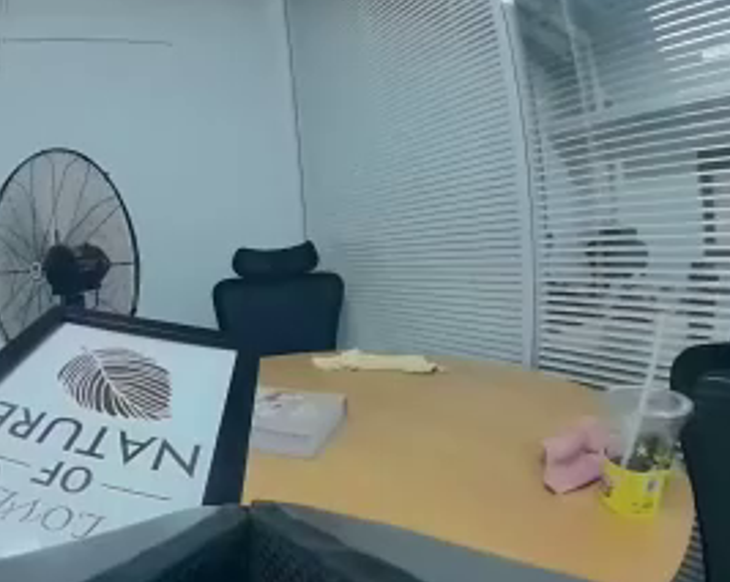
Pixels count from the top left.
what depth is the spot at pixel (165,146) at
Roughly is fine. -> That's 168 cm.
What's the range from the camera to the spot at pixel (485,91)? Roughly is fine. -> I'd estimate 107 cm.
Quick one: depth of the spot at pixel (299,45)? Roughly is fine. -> Close to 175 cm.
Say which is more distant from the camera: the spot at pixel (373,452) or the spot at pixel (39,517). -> The spot at pixel (373,452) sits farther back.
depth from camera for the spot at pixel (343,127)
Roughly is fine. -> About 158 cm.
